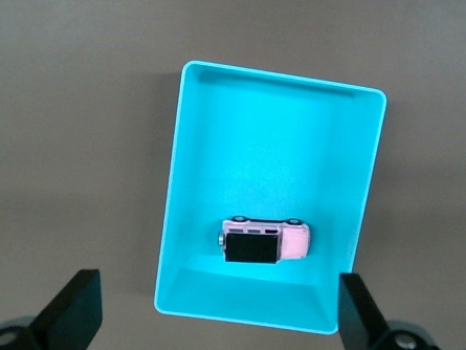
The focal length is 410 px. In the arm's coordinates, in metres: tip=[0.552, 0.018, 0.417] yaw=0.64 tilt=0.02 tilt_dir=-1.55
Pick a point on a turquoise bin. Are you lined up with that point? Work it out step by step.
Turquoise bin: pixel (271, 145)
Going straight down, the gripper lands at: (242, 141)
Gap right in the image ~ 0.039 m
Gap up in the image ~ -0.006 m
Image right, in the arm's axes = (cos(yaw), sin(yaw)) = (cos(0.64), sin(0.64)) = (0.802, 0.597)
Image up, in the arm's axes = (-sin(yaw), cos(yaw)) = (-0.597, 0.802)
Move = gap right * image right + gap up * image up = 0.039 * (0.802, 0.597) + (-0.006) * (-0.597, 0.802) = (0.035, 0.018) m
New position = tip + move = (0.552, 0.018) + (0.035, 0.018) = (0.587, 0.036) m
Distance to move = sqrt(0.035**2 + 0.018**2) = 0.039 m
Lined up (within 0.02 m)? 0.039 >= 0.02, so no
